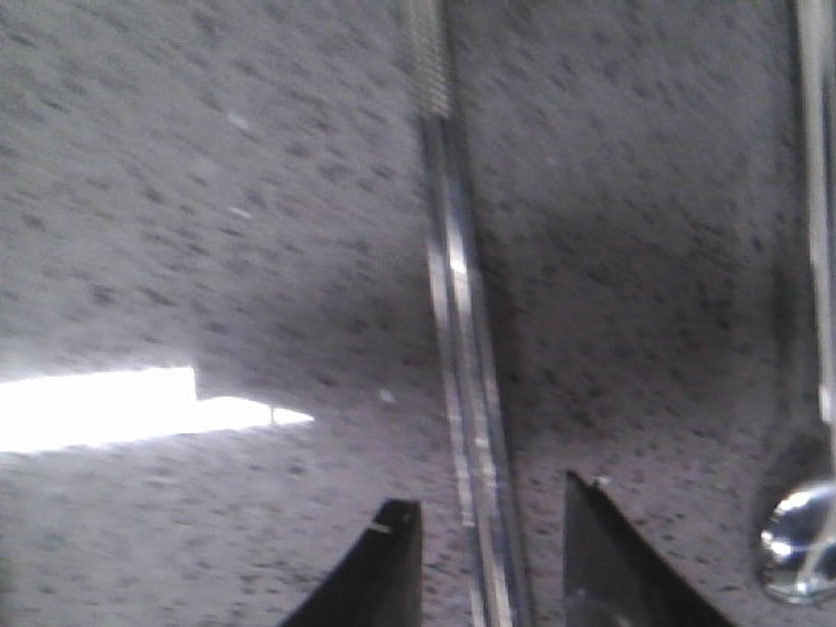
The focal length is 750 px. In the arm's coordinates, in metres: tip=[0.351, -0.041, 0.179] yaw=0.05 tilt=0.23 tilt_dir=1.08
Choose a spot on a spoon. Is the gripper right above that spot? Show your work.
Spoon: at (826, 533)
Spot straight below the gripper: (466, 436)
Error right in the image ~ 0.093 m
Error up in the image ~ -0.031 m
Image right, in the arm's axes = (cos(yaw), sin(yaw)) = (cos(0.05), sin(0.05)) = (0.999, 0.050)
Image up, in the arm's axes = (-sin(yaw), cos(yaw)) = (-0.050, 0.999)
Move = error right * image right + error up * image up = 0.093 * (0.999, 0.050) + (-0.031) * (-0.050, 0.999) = (0.094, -0.026) m
New position = tip + move = (0.351, -0.041) + (0.094, -0.026) = (0.445, -0.067) m
Length of the move = sqrt(0.094**2 + (-0.026)**2) = 0.098 m
Lined up (within 0.02 m)? 0.098 >= 0.02, so no
